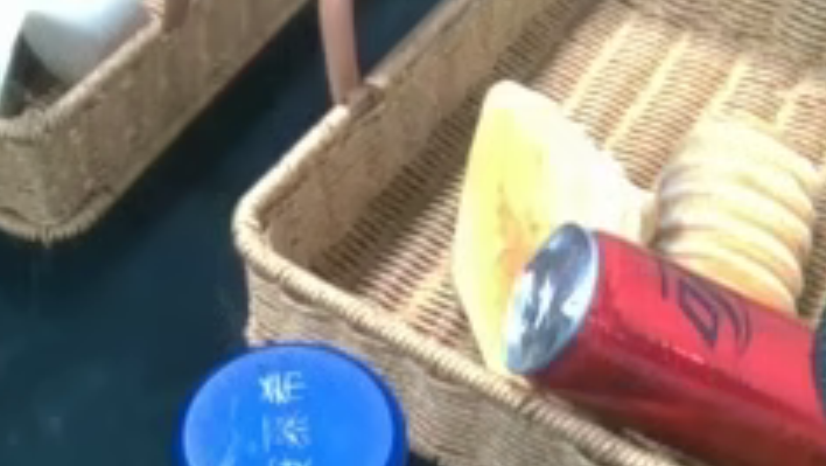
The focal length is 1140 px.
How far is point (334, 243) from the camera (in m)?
0.491
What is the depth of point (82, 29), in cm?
51.9
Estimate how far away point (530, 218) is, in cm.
43.4
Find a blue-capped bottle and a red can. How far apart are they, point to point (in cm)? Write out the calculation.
Blue-capped bottle: pixel (292, 439), depth ≈ 23.9 cm
Red can: pixel (687, 362), depth ≈ 34.9 cm
Gap in the image plane ≈ 12.0 cm
Depth gap = 34.9 − 23.9 = 11.0 cm
Distance = √(gap in the image plane² + depth gap²) = √(12.0² + 11.0²) = 16.3 cm
